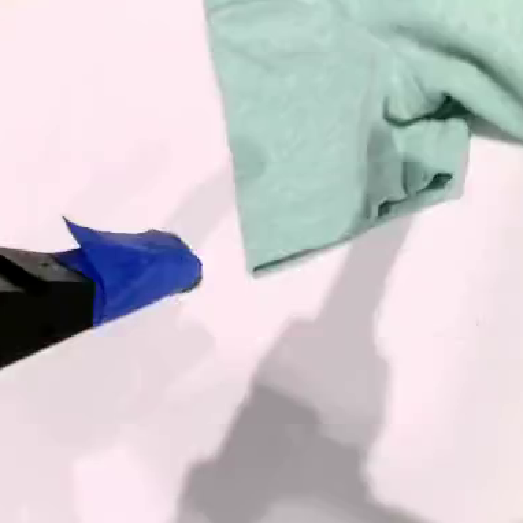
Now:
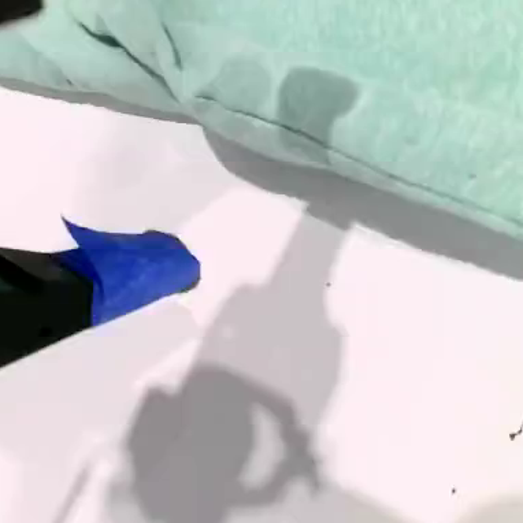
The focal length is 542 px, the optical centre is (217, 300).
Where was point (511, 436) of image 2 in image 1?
out of view
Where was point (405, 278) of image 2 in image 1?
out of view
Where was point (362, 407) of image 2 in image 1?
out of view
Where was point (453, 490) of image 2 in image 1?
out of view
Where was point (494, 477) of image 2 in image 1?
out of view
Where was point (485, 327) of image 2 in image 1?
out of view
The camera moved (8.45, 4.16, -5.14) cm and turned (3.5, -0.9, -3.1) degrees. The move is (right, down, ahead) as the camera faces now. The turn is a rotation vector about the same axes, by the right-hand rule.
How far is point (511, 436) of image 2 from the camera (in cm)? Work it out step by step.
In image 1: out of view, so can't triangulate
Depth by eye ≈ 9.3 cm
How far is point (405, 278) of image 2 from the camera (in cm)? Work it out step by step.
In image 1: out of view, so can't triangulate
Depth by eye ≈ 10.5 cm
